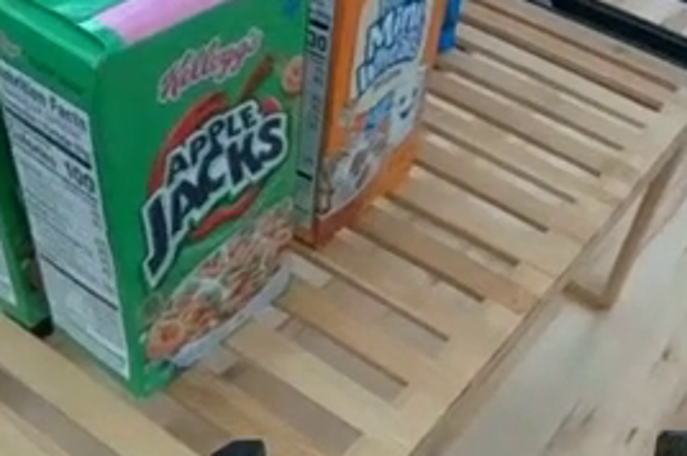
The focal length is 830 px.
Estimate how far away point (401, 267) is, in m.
0.323
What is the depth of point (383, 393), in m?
0.286
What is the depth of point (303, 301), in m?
0.301
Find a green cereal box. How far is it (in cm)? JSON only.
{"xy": [149, 29], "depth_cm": 18.2}
